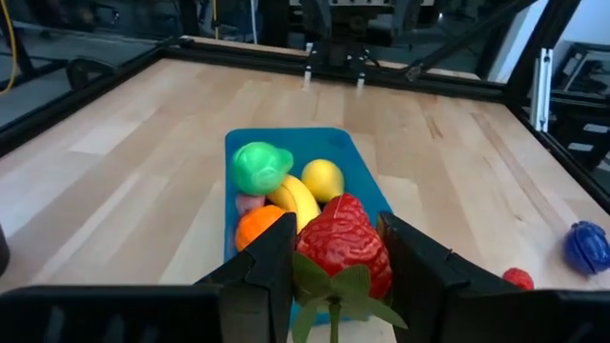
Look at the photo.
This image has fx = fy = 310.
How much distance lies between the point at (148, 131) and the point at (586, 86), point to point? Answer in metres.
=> 3.944
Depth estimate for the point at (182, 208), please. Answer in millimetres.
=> 307
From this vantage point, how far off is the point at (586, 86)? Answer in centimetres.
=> 295.3
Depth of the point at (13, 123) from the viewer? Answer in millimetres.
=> 368
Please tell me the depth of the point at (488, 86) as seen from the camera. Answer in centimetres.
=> 64.6
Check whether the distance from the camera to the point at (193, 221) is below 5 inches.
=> nope
